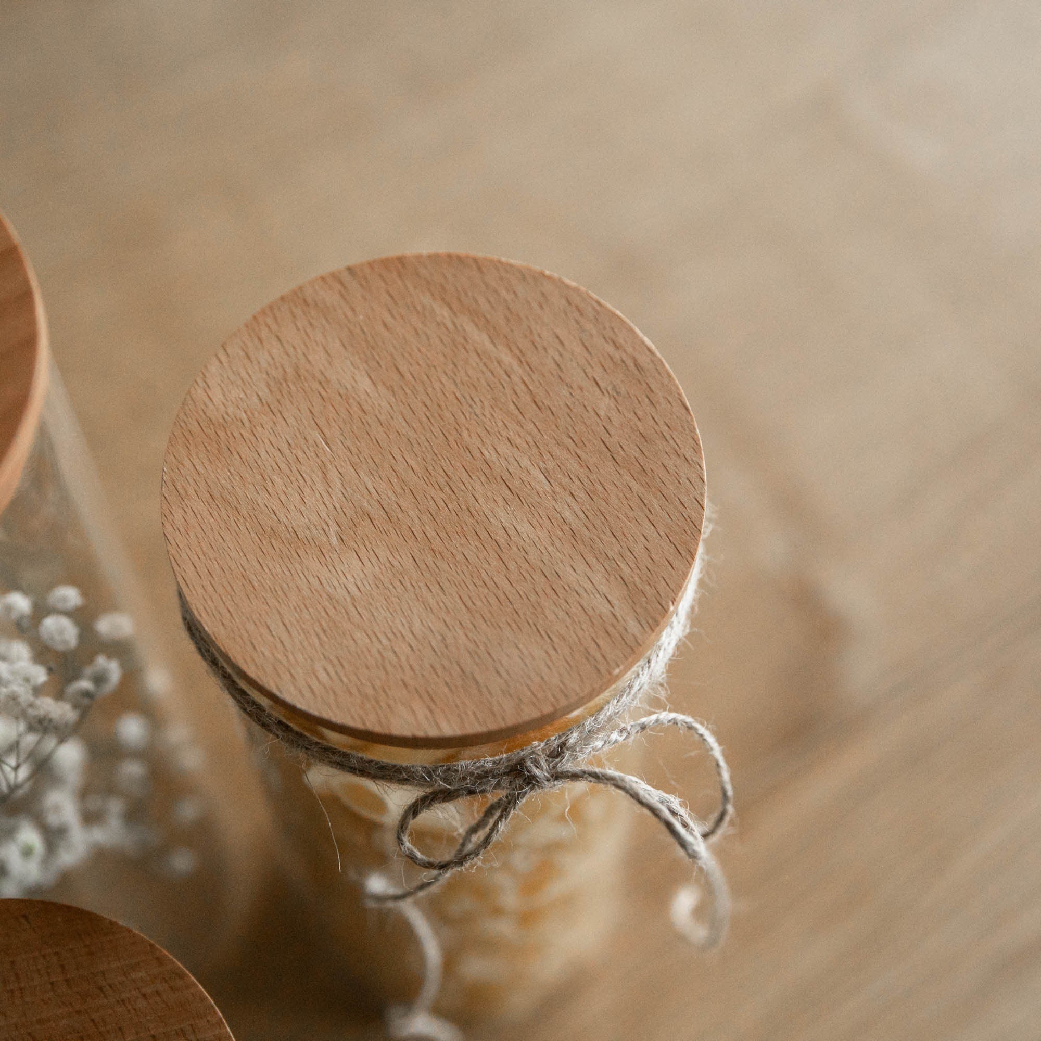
[INFO] camera-to-natural jute twine located at (531, 778) distance (mm): 230
[INFO] closest between the point at (449, 819) and the point at (759, 832): point at (449, 819)
[INFO] the glass jar located at (438, 592) depth estimate (mm): 225
[INFO] depth of the point at (428, 519) (mm): 230
[INFO] the point at (543, 529) depth (from camera) (mm): 229
[INFO] dist the glass jar located at (438, 592) to the point at (428, 519) (mm): 11
[INFO] the point at (759, 832) → the natural jute twine located at (531, 778) length (mm): 120
